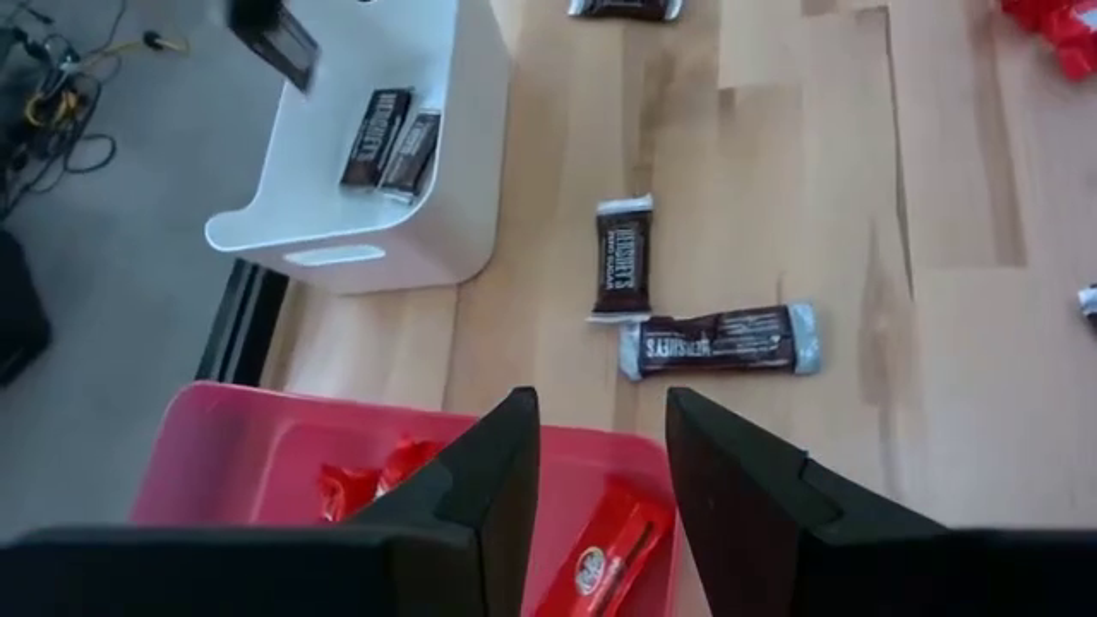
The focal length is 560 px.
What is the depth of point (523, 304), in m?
0.306
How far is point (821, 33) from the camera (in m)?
0.303
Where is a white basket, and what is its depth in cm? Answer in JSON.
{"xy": [355, 242], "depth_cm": 26.4}
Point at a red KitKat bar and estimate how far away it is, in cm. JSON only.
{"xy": [629, 523], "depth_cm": 23.7}
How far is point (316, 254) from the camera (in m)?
0.293
